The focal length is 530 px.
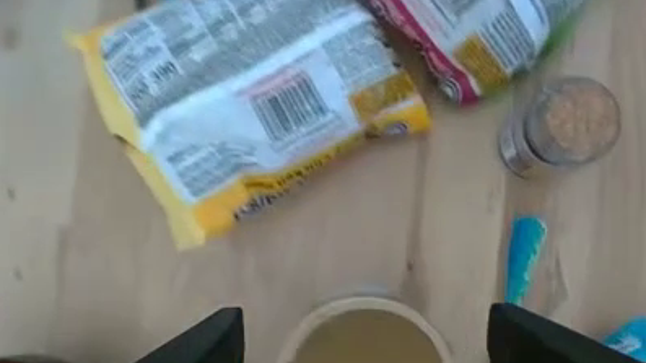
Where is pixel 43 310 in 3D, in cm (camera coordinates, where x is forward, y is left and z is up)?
(28.4, 15.6, -7.2)

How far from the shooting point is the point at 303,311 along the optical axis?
10.83 inches

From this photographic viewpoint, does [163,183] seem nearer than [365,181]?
Yes

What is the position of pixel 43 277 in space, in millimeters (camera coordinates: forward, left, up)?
(286, 156, -54)

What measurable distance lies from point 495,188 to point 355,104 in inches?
3.56

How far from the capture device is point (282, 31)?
24.7 cm

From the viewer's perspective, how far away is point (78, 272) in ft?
0.936

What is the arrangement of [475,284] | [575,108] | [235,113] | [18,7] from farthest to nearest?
[18,7]
[475,284]
[235,113]
[575,108]

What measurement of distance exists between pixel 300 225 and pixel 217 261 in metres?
0.049

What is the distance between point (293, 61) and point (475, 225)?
0.125m

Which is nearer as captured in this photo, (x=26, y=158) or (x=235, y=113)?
(x=235, y=113)

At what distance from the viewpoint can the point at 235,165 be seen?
24.2 cm

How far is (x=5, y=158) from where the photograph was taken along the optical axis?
296 mm

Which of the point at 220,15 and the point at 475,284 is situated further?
the point at 475,284

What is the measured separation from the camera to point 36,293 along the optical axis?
0.285 m

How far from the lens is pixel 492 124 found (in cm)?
28.1

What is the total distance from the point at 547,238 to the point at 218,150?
0.172 metres

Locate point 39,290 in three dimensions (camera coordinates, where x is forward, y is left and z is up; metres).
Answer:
(0.286, 0.158, -0.061)

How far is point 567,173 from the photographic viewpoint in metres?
0.274

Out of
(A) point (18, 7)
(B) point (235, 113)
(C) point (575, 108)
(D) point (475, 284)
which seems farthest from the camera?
(A) point (18, 7)

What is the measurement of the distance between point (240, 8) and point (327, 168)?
9.0 cm

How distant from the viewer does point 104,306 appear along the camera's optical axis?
0.282 m
